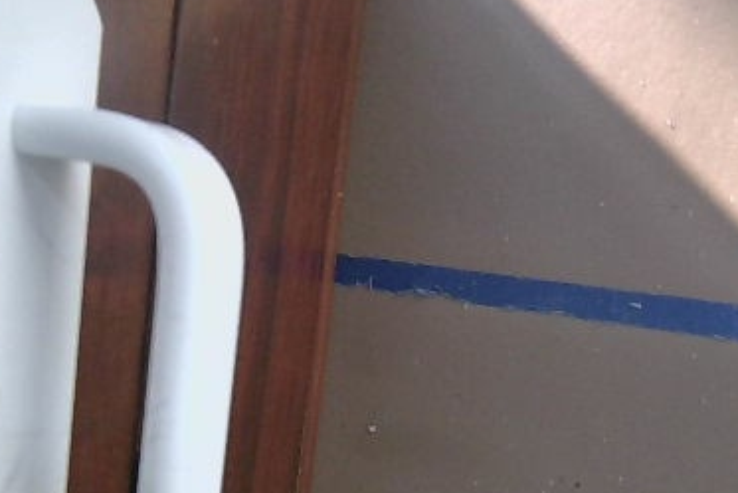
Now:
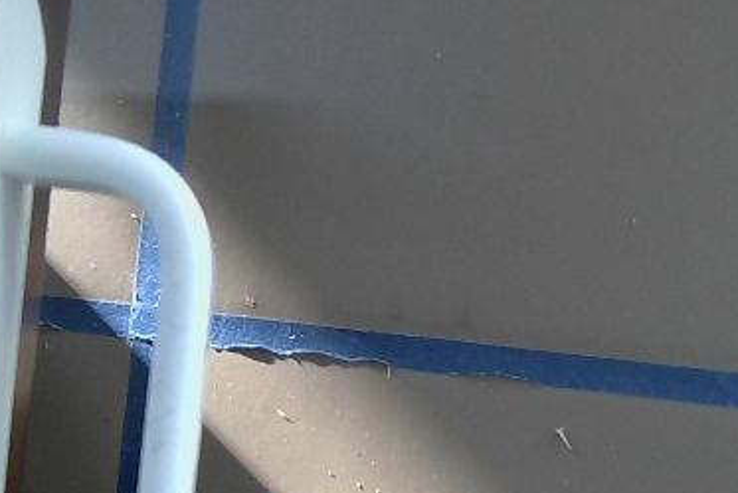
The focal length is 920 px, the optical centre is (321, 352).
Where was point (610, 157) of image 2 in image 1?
out of view
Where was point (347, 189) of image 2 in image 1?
out of view
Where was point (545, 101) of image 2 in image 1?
out of view
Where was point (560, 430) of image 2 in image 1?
out of view
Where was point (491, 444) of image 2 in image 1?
out of view
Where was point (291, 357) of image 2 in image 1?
out of view
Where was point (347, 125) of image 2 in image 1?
out of view
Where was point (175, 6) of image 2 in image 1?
out of view
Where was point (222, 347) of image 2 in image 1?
out of view
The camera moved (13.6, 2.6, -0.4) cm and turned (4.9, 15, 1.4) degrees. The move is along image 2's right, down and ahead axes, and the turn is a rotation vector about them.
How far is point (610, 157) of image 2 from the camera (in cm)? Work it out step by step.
In image 1: out of view, so can't triangulate
Estimated depth ≈ 25.9 cm
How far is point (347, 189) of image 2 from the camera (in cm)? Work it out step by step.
In image 1: out of view, so can't triangulate
Estimated depth ≈ 26.4 cm
